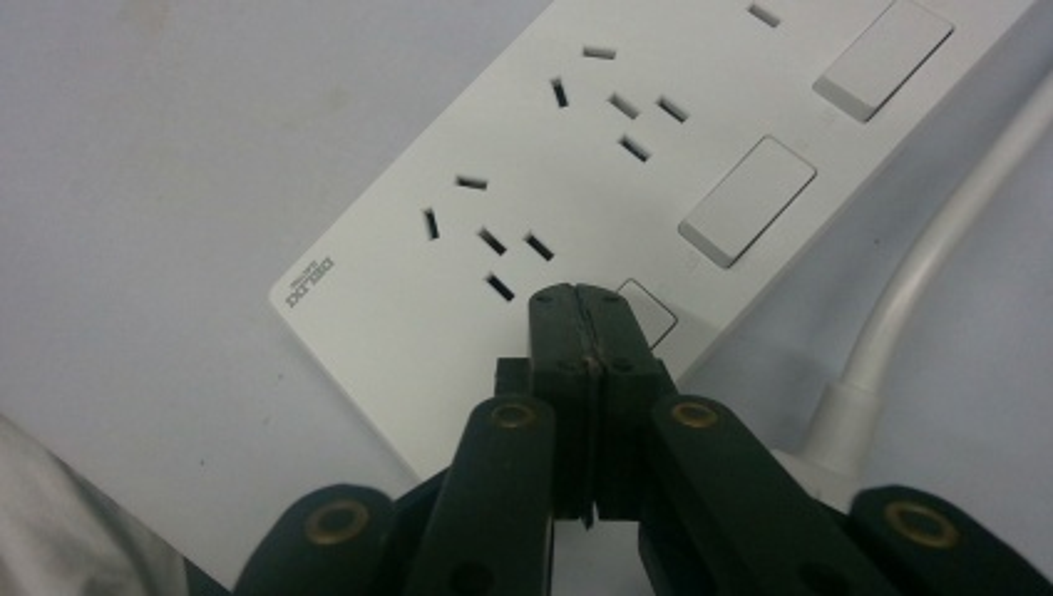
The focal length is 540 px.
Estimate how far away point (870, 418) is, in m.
0.11
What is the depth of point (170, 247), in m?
0.17
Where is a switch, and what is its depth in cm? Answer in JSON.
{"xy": [907, 31], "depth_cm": 11.9}
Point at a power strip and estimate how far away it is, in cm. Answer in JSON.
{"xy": [664, 140], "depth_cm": 12.4}
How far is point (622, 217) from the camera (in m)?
0.12
